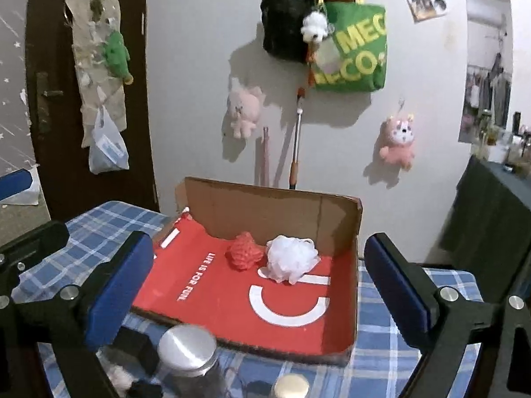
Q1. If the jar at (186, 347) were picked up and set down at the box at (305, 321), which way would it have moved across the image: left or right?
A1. right

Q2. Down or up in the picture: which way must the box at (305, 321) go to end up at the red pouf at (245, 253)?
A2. up

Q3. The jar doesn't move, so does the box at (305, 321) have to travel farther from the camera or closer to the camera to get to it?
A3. closer

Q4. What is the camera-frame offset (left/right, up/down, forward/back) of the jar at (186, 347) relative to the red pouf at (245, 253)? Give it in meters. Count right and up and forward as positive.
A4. [-0.047, -0.009, -0.268]

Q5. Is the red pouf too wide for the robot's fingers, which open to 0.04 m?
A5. Yes.

